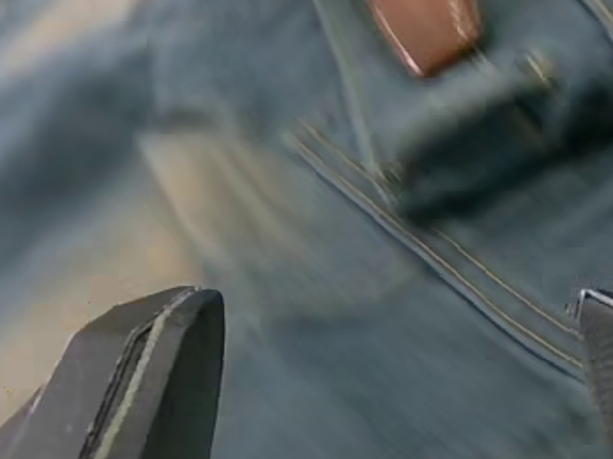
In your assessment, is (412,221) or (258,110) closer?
(412,221)

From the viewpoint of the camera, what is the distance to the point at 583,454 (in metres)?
0.13

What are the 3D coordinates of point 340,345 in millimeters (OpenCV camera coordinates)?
(9, 30, 182)

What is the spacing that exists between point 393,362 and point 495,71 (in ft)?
0.26

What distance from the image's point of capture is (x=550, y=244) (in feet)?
0.55

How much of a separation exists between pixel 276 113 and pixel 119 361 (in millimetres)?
187

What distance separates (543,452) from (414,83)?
0.11 m

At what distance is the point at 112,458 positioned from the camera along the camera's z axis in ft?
0.20

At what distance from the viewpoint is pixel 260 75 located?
0.871 feet

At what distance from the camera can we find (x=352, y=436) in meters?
0.16

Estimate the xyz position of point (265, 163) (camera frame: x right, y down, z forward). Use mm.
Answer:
(-13, -22, 240)

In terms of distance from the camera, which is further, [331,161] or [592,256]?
[331,161]

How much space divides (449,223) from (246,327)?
66mm

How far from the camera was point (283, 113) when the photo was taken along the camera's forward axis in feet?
0.82

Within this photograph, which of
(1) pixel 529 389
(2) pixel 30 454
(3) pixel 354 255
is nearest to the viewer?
(2) pixel 30 454

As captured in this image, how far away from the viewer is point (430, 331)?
0.17 m

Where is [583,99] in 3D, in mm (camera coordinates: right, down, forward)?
(68, -32, 168)

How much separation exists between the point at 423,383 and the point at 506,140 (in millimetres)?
66

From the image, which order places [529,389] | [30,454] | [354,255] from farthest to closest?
[354,255], [529,389], [30,454]

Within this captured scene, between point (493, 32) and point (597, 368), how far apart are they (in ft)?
0.41

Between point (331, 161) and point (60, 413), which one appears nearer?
point (60, 413)

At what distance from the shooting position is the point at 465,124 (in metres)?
0.18

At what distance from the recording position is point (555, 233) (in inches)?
6.59
